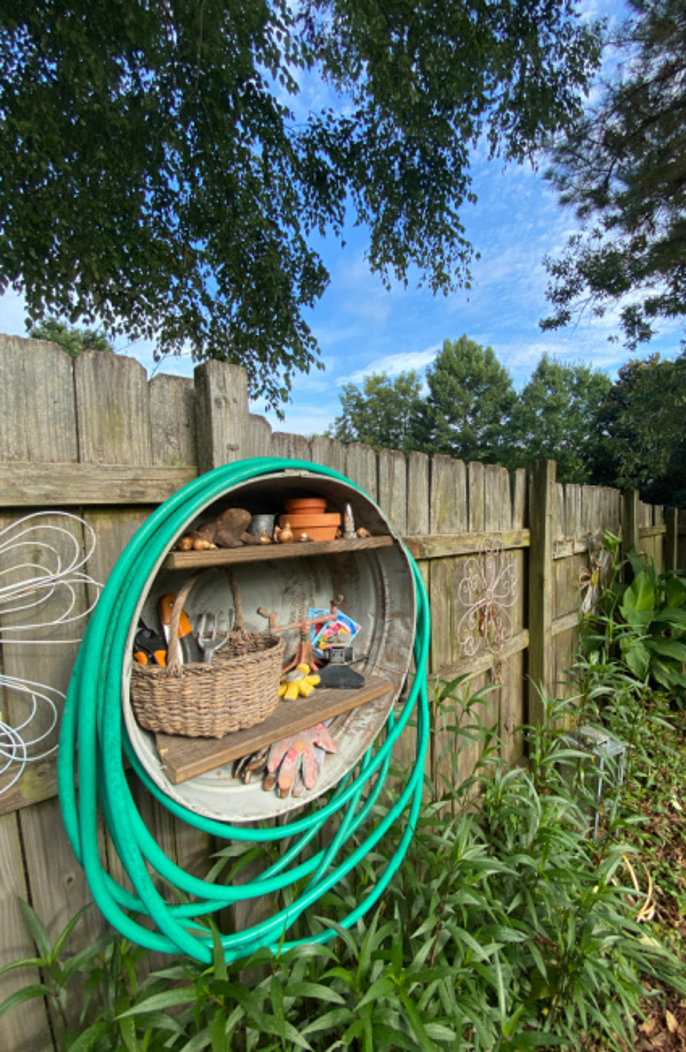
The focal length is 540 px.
The wicker basket sits 76.2 centimeters from the camera.
Of the pair of work gloves and the coiled garden hose seen at column 117, row 798, the one sitting further away is the pair of work gloves.
The actual distance between the wicker basket seen at column 209, row 683 and the pair of work gloves seen at column 288, row 761 is close to 24.5 centimeters.
Of point column 301, row 576 and point column 31, row 510, the one with the larger depth is point column 301, row 576.
Going straight from the coiled garden hose seen at column 117, row 798 to point column 301, row 576 covers 53.9 centimeters.
Point column 295, row 589 appears at a camera distance of 112.3 centimeters.
The estimated depth of point column 80, row 761 from the camera is 70.0 centimeters.
The 3D distance between point column 295, row 589 and point column 80, row 761 comes to 51.5 centimeters.
